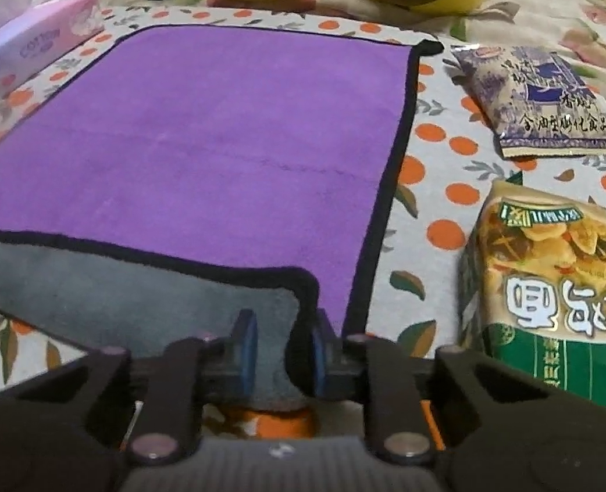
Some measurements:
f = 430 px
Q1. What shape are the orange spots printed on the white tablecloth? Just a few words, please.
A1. Round or oval

Q2. Can you see whether the green noodle pack seen at (595, 290) or the purple snack bag seen at (542, 101) is farther from the camera? Reply in plain English.
A2. Comparing the green noodle pack seen at (595, 290) with the purple snack bag seen at (542, 101), the object at greater depth is the purple snack bag.

Q3. I'm checking: pixel (28, 320) further than 20 inches from the camera?
A3. nope

Q4. Hey, which is nearer the camera, pixel (81, 392) or pixel (405, 320)? Reply in plain English.
A4. Between pixel (81, 392) and pixel (405, 320), the lens is nearest to pixel (81, 392).

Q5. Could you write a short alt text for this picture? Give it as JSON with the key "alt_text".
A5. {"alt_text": "A robot gripper over a partly folded purple and grey cloth on a patterned tablecloth, with packaged snacks to the right."}

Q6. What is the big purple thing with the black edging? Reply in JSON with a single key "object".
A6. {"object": "cloth or towel"}

